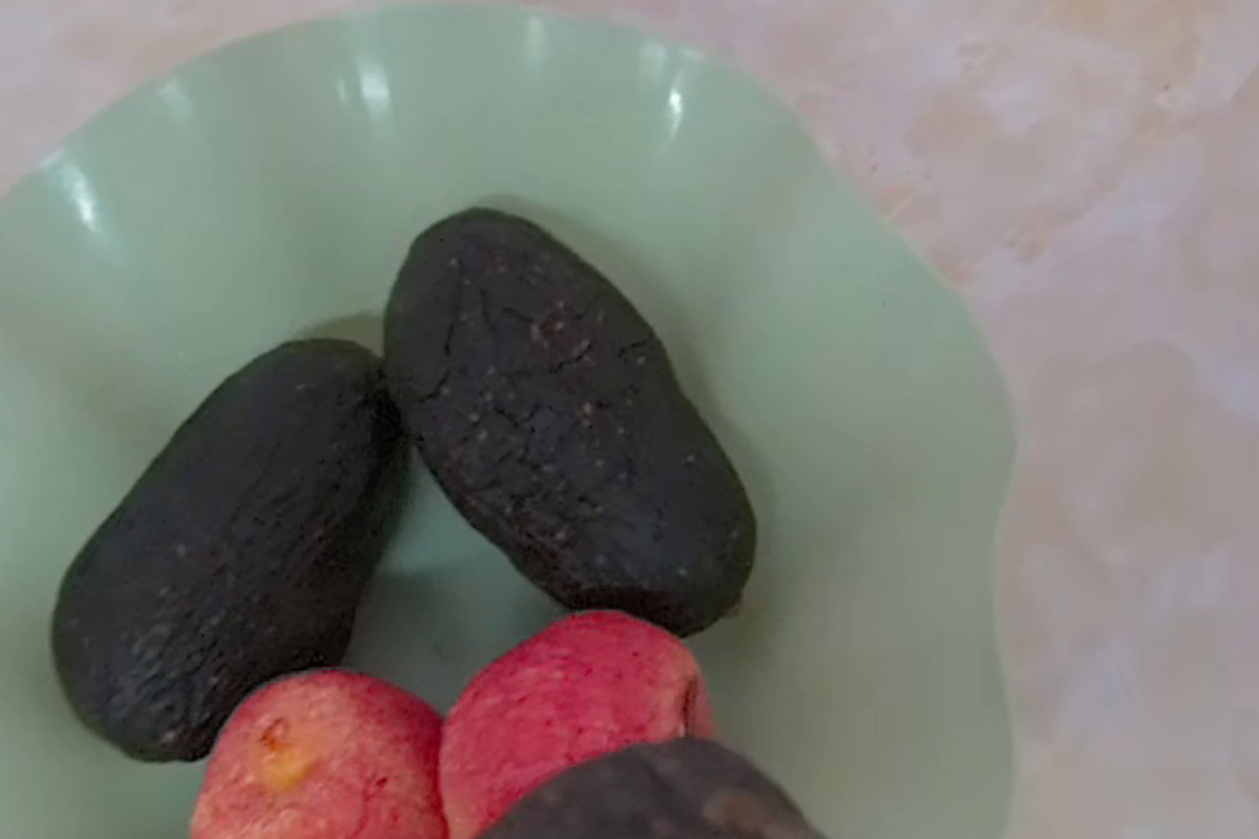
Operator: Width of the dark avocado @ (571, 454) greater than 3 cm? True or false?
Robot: True
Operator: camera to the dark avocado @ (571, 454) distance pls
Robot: Estimated at 23.5 cm.
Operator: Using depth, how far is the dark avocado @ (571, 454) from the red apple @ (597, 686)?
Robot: It comes to 4.3 cm.
